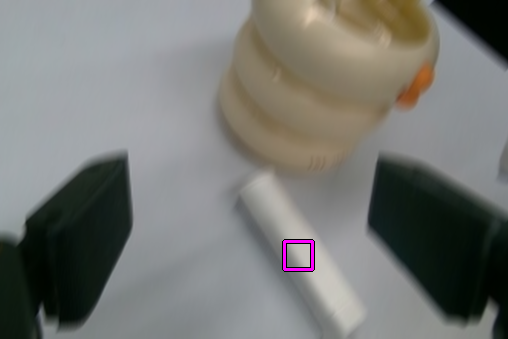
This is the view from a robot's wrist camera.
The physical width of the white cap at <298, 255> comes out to twenty-three millimetres.
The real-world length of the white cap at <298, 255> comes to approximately eighty-seven millimetres.
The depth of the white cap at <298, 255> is one hundred sixty-six millimetres.
